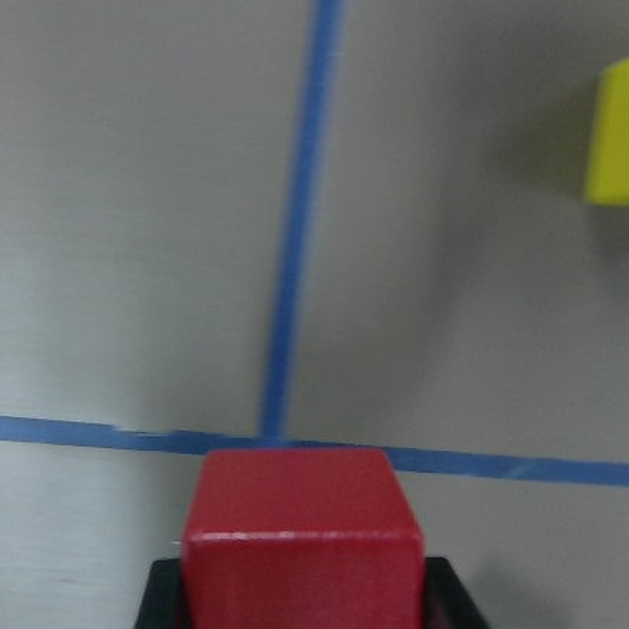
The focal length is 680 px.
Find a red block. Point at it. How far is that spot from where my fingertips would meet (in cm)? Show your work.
Where the fingertips would meet: pixel (297, 595), depth ~ 16.0 cm
Red block: pixel (304, 539), depth ~ 13.4 cm
Ahead = object depth - fingertip depth = 13.4 - 16.0 = -2.6 cm
Right of the fingertips ~ -0.1 cm
Down from the fingertips ~ -2.0 cm
Total distance = sqrt(ahead**2 + right**2 + down**2) = sqrt((-2.6)**2 + (-0.1)**2 + (-2.0)**2) = 3.3 cm
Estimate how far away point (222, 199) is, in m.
0.258
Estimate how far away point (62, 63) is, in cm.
24.8
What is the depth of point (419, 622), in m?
0.139
